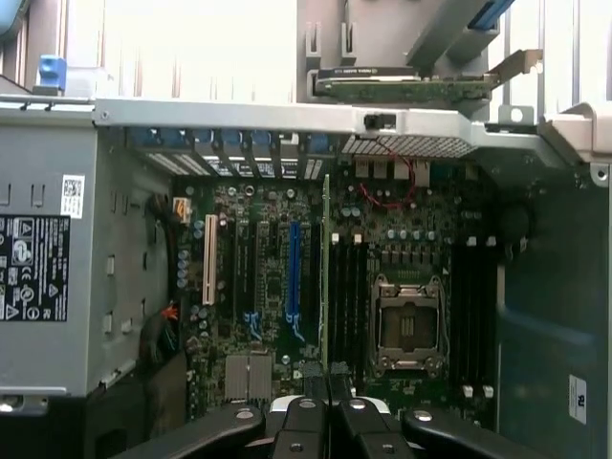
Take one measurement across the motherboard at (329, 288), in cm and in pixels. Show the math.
Actual size: about 31.9 cm
Edge pixels: (176, 286), (494, 292)
Apparent size = sqrt((494 - 176)^2 + (292 - 286)^2) = 318 px
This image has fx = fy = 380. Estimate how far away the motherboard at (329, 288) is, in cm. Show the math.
Depth = focal length * actual size / apparent size = 380 * 31.9 / 318 = 38.1 cm
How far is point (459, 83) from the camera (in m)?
0.324
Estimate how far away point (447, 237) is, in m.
0.382
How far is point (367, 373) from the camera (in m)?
0.374
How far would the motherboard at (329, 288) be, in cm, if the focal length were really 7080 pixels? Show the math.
Depth = focal length * actual size / apparent size = 7080 * 31.9 / 318 = 710.2 cm
